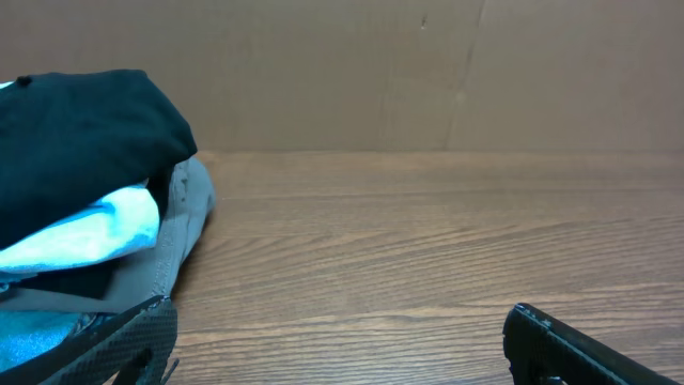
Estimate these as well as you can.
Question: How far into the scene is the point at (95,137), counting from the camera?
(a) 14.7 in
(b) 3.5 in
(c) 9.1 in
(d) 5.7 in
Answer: (c) 9.1 in

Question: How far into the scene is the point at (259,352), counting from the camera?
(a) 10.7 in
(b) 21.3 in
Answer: (a) 10.7 in

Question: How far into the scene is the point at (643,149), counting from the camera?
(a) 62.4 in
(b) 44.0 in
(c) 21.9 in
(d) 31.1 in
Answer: (d) 31.1 in

